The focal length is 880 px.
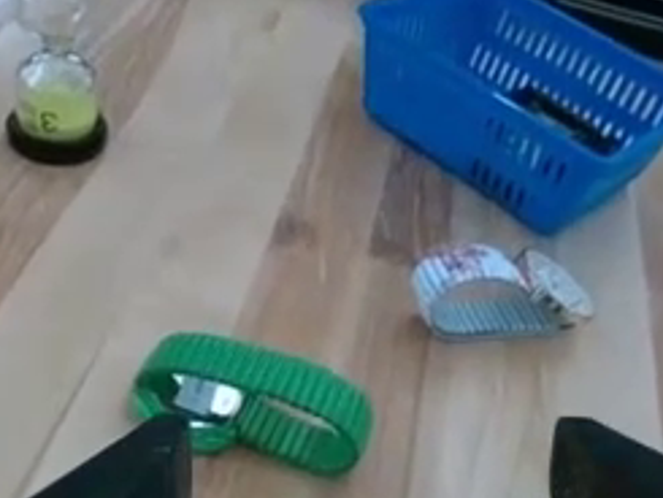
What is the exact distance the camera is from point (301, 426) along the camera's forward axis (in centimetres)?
30.2

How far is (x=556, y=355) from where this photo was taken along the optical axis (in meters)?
0.373

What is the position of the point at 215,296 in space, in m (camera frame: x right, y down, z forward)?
(-0.048, 0.020, 0.357)

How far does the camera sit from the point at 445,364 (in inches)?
14.04

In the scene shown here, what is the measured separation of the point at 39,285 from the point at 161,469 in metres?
0.273

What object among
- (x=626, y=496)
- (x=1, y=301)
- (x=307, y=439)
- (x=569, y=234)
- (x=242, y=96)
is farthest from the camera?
(x=242, y=96)

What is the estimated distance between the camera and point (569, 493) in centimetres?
9.9

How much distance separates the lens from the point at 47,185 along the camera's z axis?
0.388 meters

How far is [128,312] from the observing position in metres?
0.340

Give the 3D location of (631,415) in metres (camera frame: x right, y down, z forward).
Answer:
(0.120, 0.067, 0.356)

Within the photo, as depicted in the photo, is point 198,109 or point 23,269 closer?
point 23,269

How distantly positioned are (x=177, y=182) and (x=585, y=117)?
0.763 feet

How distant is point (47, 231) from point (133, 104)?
109 mm

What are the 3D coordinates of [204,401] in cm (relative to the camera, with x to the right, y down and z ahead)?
(-4.4, 5.3, 29.8)

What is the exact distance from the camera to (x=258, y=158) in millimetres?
435

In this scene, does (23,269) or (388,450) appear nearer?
(388,450)

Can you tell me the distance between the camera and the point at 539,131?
40.7 centimetres

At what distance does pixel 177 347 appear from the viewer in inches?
11.70

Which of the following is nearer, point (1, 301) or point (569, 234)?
point (1, 301)

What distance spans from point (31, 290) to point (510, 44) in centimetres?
31.3

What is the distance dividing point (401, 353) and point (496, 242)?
0.097 m

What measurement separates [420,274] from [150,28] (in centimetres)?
25.0

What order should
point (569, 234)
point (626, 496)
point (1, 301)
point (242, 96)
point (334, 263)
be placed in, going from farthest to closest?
point (242, 96) > point (569, 234) > point (334, 263) > point (1, 301) > point (626, 496)
